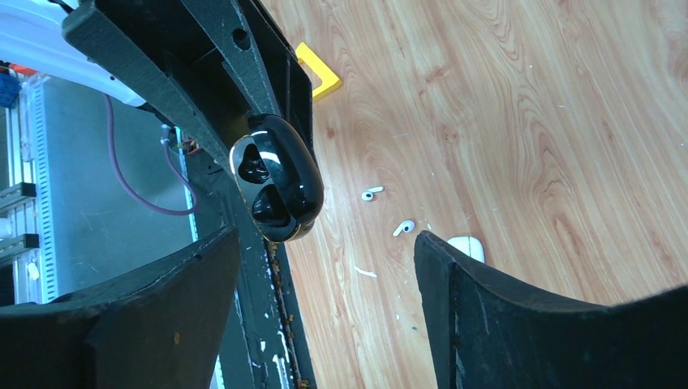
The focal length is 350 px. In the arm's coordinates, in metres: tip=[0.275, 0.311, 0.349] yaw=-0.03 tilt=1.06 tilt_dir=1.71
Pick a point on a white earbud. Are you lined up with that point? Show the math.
White earbud: at (407, 226)
Spot straight below the gripper: (411, 244)
Offset right in the image ≈ -0.004 m
Offset up in the image ≈ 0.024 m
Image right, in the arm's axes = (cos(yaw), sin(yaw)) = (cos(-0.03), sin(-0.03)) = (1.000, -0.030)
Image up, in the arm's axes = (-sin(yaw), cos(yaw)) = (0.030, 1.000)
Move = offset right × image right + offset up × image up = -0.004 × (1.000, -0.030) + 0.024 × (0.030, 1.000) = (-0.003, 0.024) m
Goal = tip + move = (0.275, 0.311) + (-0.003, 0.024) = (0.272, 0.335) m
Length of the move = √((-0.003)² + 0.024²) = 0.024 m
Lined up (within 0.02 m)? 0.024 ≥ 0.02, so no
